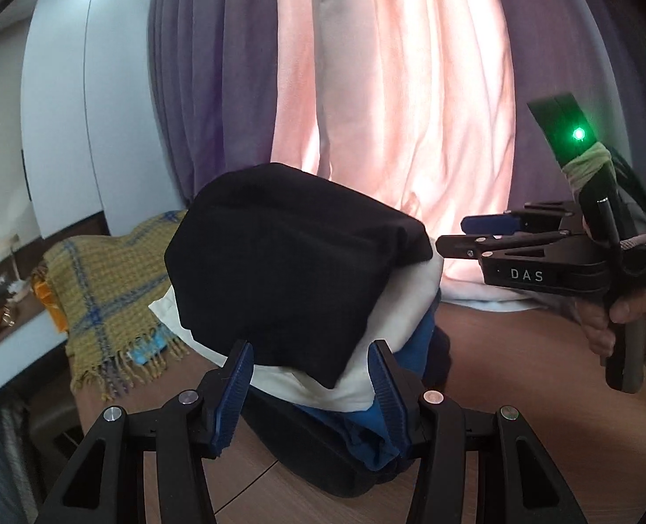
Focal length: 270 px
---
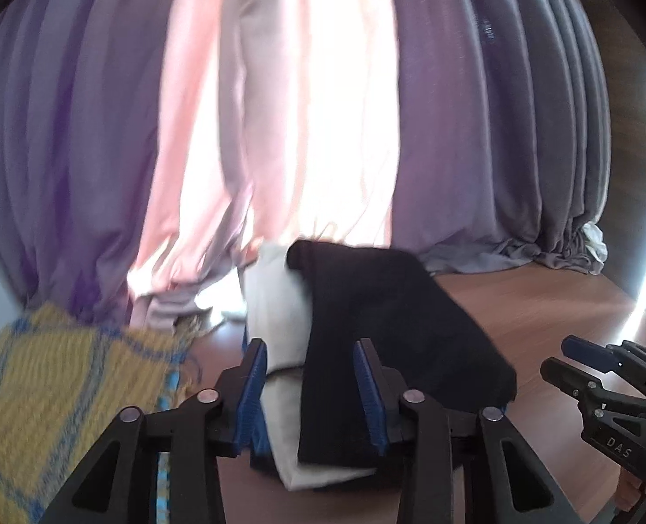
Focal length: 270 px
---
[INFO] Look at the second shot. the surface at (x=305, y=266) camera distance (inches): 9
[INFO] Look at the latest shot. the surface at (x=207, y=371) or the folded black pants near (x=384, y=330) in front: folded black pants near (x=384, y=330)
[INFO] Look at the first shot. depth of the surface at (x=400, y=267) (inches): 8
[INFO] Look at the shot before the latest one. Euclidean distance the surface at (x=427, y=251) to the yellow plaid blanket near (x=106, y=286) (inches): 24
